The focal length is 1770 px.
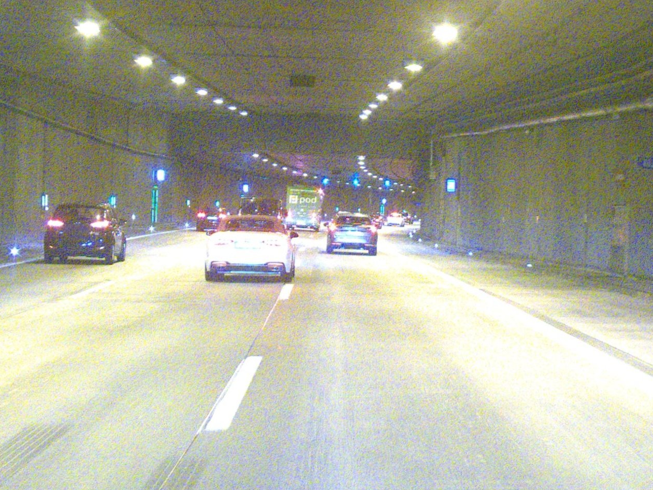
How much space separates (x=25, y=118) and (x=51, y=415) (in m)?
41.1

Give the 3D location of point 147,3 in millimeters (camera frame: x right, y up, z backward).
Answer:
(-3094, 4138, -30773)

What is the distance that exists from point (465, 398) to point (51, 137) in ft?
147

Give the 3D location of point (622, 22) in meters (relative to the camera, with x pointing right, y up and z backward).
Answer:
(5.16, 3.86, -30.74)

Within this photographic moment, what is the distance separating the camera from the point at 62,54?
46.7m

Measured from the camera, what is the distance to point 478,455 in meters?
11.4

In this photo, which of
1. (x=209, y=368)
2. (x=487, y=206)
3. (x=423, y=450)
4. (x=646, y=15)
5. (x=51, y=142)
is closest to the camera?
(x=423, y=450)

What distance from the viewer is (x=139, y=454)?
11.3 metres

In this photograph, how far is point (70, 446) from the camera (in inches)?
458

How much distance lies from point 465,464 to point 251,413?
3.18 meters

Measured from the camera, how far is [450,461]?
11.0 meters

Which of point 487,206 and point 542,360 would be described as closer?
point 542,360

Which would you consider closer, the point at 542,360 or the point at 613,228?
the point at 542,360

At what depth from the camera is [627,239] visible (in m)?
40.9

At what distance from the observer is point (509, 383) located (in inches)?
635

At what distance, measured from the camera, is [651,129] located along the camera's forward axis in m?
38.1

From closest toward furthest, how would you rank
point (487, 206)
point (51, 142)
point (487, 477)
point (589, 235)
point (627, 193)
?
point (487, 477)
point (627, 193)
point (589, 235)
point (51, 142)
point (487, 206)

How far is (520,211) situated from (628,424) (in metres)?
52.3

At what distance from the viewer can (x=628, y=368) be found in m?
17.7

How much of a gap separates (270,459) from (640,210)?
29216 millimetres

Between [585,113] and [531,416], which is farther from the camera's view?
[585,113]

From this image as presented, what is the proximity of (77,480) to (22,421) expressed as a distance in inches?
113

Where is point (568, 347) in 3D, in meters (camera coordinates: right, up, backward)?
(2.78, -1.18, -20.37)
